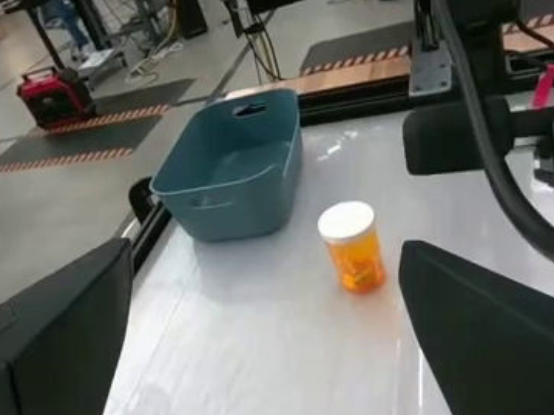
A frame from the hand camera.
Estimate the distance from the fingertips to the orange bottle located at (352, 249). (Unit: centimetres) Round it. Write numbers in words.
thirty centimetres
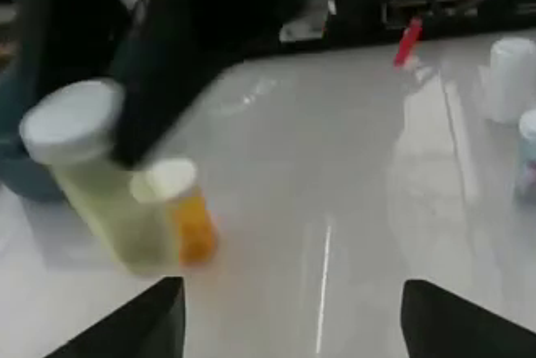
Estimate the distance from the fingertips to the bottle located at (96, 178). (Unit: centimetres) Round it. Write numbers in words.
seven centimetres
